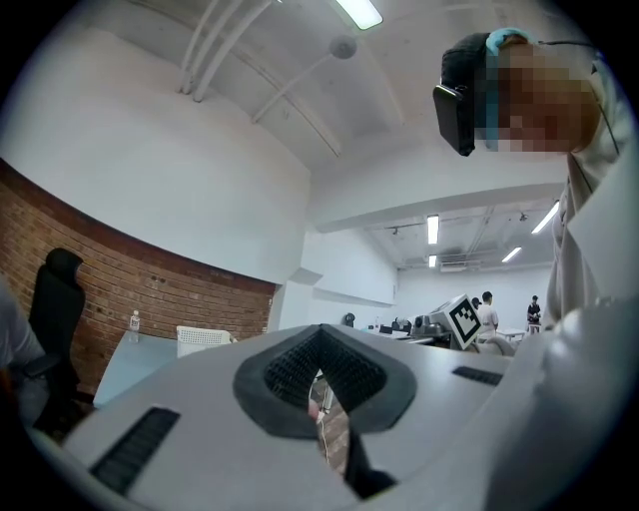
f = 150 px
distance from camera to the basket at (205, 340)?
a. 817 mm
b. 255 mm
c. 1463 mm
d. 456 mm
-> a.
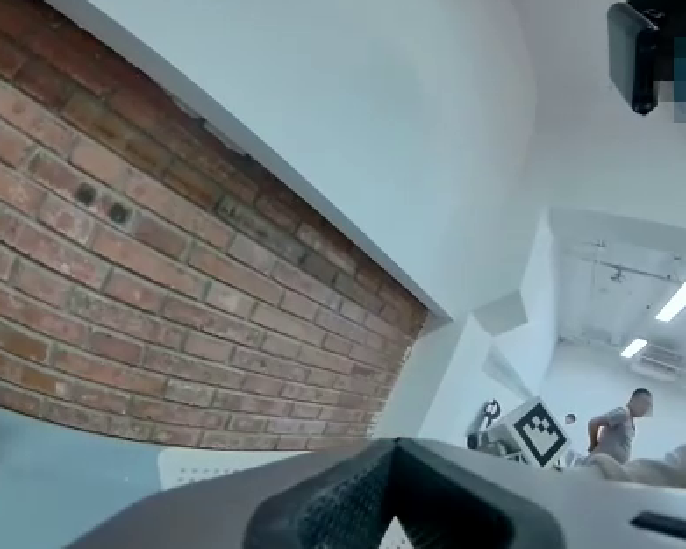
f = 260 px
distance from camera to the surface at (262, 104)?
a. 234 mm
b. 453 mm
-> b.
